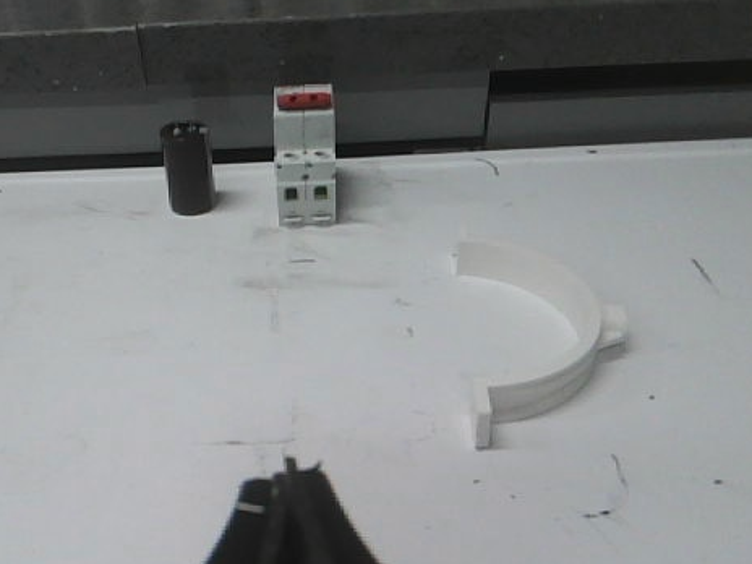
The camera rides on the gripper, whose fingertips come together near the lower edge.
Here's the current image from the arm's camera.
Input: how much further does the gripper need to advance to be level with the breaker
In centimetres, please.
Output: 37.2 centimeters
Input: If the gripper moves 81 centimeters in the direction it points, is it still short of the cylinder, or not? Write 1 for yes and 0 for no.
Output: 0
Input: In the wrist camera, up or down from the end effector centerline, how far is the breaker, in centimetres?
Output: 1.5 centimeters up
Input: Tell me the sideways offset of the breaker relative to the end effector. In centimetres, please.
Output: 1.3 centimeters right
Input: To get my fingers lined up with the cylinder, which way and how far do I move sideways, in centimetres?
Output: 5.9 centimeters left
